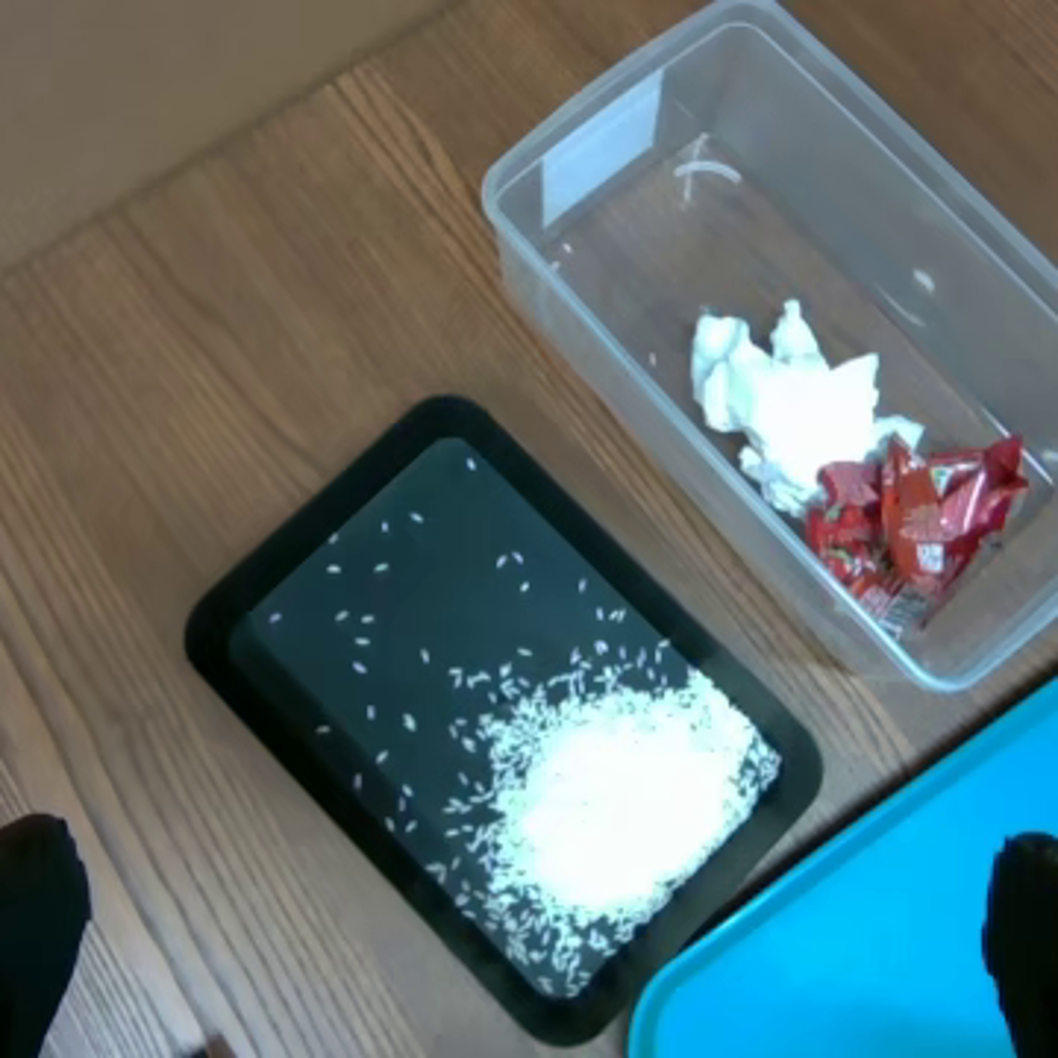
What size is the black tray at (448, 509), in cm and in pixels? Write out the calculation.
True size ≈ 28.8 cm
Edges: (313, 503), (704, 922)
Size in the image = √((704 − 313)² + (922 − 503)²) = 573 px
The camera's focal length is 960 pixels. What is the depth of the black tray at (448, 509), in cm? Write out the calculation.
Depth = focal length × true size ÷ size in the image = 960 × 28.8 ÷ 573 = 48.3 cm
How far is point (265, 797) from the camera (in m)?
0.472
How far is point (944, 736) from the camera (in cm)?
48.9
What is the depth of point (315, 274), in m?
0.535
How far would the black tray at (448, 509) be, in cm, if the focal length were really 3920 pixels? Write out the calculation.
Depth = focal length × true size ÷ size in the image = 3920 × 28.8 ÷ 573 = 197.0 cm
